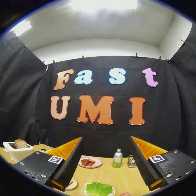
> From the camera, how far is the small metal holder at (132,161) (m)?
The small metal holder at (132,161) sits about 0.415m away.
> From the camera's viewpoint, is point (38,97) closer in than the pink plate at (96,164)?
no
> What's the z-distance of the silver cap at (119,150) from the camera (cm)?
Depth: 46.6cm.
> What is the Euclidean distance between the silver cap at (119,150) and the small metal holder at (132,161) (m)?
I get 0.148m.
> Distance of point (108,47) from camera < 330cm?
yes
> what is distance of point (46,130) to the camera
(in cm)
Around 97.3cm.
